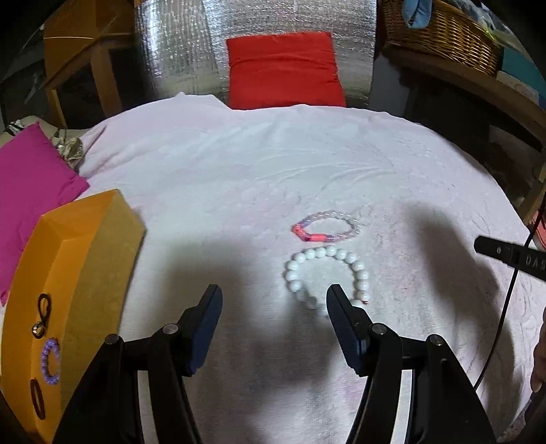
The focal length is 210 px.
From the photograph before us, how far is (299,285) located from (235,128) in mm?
358

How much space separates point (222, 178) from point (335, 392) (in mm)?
256

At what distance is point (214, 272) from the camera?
0.174m

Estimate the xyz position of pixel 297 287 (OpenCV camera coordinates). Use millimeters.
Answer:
(19, 40, 157)

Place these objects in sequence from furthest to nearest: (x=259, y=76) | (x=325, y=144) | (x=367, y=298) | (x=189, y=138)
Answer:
(x=259, y=76)
(x=189, y=138)
(x=325, y=144)
(x=367, y=298)

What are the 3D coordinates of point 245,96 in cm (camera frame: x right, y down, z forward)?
(-8.6, -43.5, 55.5)

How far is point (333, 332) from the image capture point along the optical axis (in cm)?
13.3

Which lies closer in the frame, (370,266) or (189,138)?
(370,266)

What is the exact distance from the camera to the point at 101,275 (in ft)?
0.420

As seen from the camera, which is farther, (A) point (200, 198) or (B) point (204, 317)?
(A) point (200, 198)

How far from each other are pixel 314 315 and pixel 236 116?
0.467m

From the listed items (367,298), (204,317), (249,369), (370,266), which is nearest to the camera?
(204,317)

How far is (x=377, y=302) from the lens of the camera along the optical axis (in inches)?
5.62

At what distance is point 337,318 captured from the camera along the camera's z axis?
9.4 cm

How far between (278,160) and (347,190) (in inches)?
4.18

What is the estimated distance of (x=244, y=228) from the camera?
0.202 meters

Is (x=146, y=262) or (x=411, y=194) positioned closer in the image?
(x=146, y=262)

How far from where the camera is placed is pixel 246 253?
183mm

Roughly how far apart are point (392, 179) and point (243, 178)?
0.197m

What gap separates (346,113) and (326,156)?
10.85 inches

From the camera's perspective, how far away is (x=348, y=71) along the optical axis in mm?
632

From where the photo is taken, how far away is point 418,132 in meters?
0.384

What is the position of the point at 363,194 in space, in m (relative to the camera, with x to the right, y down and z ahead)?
(0.104, -0.046, 0.222)
